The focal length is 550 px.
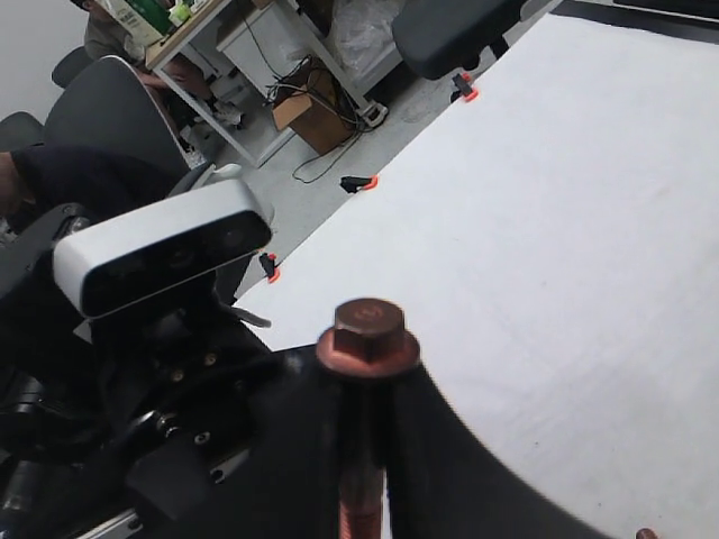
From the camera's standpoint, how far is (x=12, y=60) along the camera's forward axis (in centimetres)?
319.1

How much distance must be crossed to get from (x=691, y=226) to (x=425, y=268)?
224mm

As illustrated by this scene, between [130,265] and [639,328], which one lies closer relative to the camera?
[130,265]

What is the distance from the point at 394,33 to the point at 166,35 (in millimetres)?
1564

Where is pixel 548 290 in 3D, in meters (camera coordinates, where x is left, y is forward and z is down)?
(-0.142, 0.424, 0.035)

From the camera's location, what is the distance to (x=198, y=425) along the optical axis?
194 mm

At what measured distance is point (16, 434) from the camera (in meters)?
0.250

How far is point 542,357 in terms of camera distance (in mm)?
392

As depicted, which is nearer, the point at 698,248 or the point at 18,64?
the point at 698,248

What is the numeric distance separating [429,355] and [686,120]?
0.279 m

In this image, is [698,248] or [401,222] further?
[401,222]

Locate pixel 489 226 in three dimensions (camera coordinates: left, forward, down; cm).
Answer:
(-11.5, 50.8, -1.7)

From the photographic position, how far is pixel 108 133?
156.9cm

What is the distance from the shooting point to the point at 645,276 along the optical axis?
0.382 m

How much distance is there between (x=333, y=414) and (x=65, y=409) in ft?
0.714

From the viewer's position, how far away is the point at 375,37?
7.772 feet

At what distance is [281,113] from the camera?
96.45 inches
